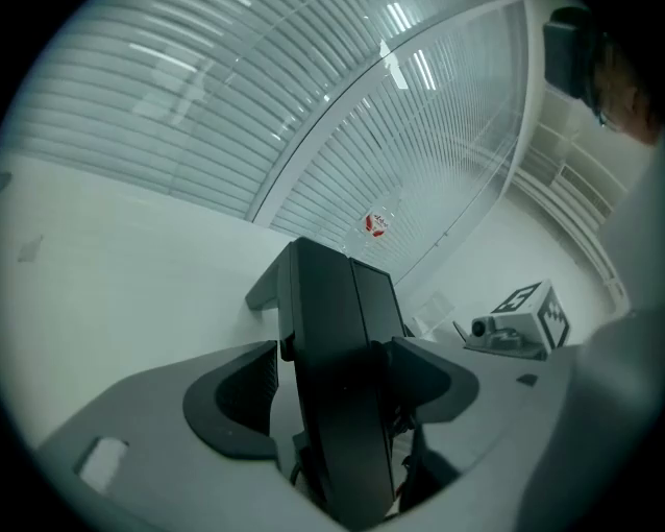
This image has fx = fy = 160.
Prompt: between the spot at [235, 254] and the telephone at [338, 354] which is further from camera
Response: I'd go with the spot at [235, 254].

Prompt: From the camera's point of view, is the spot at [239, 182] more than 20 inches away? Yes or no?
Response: No.

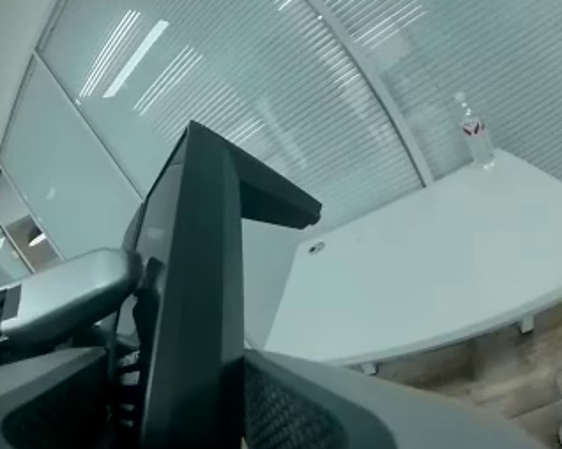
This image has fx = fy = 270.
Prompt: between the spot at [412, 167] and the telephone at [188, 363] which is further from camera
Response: I'd go with the spot at [412, 167].

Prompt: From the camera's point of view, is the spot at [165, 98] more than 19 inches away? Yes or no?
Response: Yes.

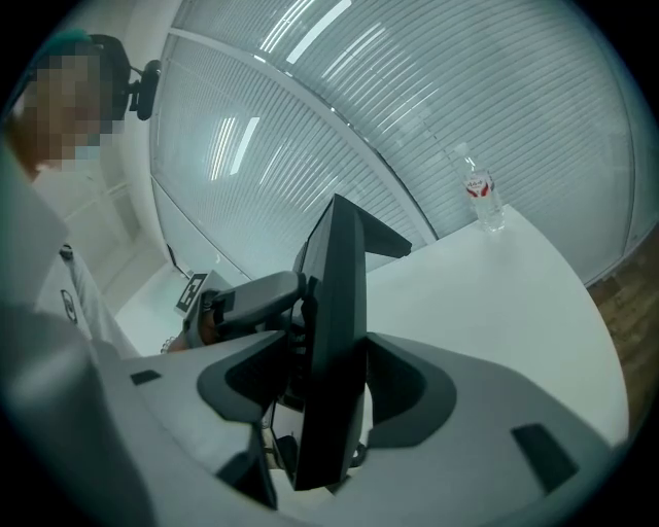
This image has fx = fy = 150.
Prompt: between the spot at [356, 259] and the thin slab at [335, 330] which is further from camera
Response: I'd go with the spot at [356, 259].

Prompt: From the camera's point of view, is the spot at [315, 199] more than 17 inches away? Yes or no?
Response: Yes.

